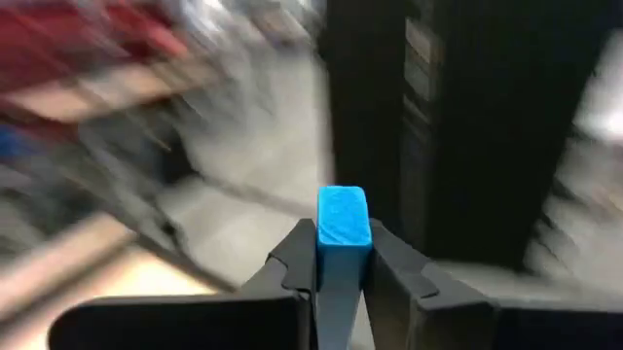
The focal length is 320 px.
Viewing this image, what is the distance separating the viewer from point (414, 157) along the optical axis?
46.98 inches

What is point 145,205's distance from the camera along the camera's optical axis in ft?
7.958

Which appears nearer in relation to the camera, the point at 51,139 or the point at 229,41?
the point at 51,139

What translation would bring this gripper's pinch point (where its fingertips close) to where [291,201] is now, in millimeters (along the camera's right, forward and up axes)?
(-171, 2271, -174)

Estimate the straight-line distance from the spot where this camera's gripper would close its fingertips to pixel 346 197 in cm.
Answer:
1.3

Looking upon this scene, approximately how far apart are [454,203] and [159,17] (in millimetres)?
3548

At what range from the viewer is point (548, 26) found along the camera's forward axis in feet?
2.496

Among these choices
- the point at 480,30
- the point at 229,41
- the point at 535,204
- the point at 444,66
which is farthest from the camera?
the point at 229,41

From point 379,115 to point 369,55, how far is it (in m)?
0.220

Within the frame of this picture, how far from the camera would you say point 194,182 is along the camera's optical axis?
2797 mm

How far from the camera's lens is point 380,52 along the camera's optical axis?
3.155 ft

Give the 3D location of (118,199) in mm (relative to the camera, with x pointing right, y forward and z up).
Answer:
(-1463, 2344, -177)

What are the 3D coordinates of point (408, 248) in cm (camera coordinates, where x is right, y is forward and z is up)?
(2.5, 8.1, -1.9)

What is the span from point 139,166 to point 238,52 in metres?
1.940

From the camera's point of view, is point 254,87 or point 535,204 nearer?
point 535,204

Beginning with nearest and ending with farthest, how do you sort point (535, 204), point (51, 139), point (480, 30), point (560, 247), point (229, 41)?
point (480, 30), point (535, 204), point (560, 247), point (51, 139), point (229, 41)

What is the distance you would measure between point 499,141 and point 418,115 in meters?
0.283

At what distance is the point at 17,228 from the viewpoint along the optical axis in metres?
2.225

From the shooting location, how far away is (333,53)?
3.338ft

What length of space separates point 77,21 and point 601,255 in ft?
14.597

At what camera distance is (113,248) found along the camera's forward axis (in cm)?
69.2

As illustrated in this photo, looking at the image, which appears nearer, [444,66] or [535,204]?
[444,66]

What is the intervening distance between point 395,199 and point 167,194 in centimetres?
203.2

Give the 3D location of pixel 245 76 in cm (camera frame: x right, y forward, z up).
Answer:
(-84.1, 393.2, 125.6)

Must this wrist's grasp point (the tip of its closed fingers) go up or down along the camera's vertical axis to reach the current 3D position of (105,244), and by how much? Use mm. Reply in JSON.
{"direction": "down", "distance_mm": 137}

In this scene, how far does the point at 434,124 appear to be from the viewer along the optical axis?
1071 millimetres

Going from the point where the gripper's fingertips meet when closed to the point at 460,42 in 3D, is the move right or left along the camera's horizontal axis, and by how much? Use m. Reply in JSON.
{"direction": "right", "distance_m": 0.389}
